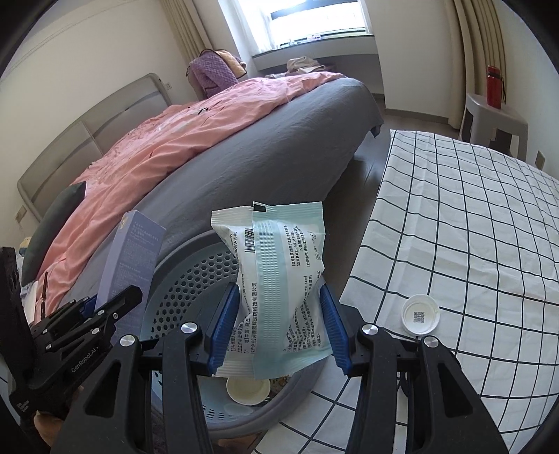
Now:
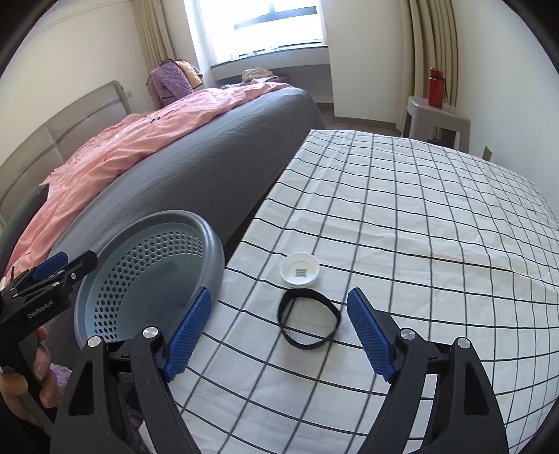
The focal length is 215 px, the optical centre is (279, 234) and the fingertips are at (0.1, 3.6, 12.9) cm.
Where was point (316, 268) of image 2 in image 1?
[435, 312]
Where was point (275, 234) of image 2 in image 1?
[387, 268]
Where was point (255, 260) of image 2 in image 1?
[369, 300]
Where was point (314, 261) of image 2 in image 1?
[433, 303]
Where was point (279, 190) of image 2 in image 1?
[382, 209]
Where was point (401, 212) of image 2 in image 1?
[498, 242]
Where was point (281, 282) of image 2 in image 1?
[402, 329]
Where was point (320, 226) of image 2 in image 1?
[432, 258]
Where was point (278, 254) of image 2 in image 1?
[394, 293]
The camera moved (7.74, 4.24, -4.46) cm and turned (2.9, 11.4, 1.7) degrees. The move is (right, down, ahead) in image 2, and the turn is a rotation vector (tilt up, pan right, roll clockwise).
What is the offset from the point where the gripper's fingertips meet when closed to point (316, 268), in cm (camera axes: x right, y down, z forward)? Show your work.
In image 1: (435, 312)
Lens distortion: too large to triangulate
Estimated depth ≈ 21.5 cm
Right of the camera = (x - centre x) · depth / focal length = (316 - 279) · 21.5 / 215 = 3.7 cm
Down from the camera = (y - centre y) · depth / focal length = (268 - 234) · 21.5 / 215 = 3.4 cm
Offset = (right, down, depth) - fingertips = (3.7, 3.4, 21.5) - (0.1, 3.6, 12.9) = (3.6, -0.2, 8.6) cm
Would closing now pinch that exact spot? no
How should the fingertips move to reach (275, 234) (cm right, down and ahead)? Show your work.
In image 1: (387, 268)
Lens distortion: too large to triangulate
Estimated depth ≈ 26.5 cm
Right of the camera = (x - centre x) · depth / focal length = (275 - 279) · 26.5 / 215 = -0.5 cm
Down from the camera = (y - centre y) · depth / focal length = (234 - 234) · 26.5 / 215 = 0.0 cm
Offset = (right, down, depth) - fingertips = (-0.5, 0.0, 26.5) - (0.1, 3.6, 12.9) = (-0.6, -3.6, 13.6) cm
Would closing now pinch that exact spot? no
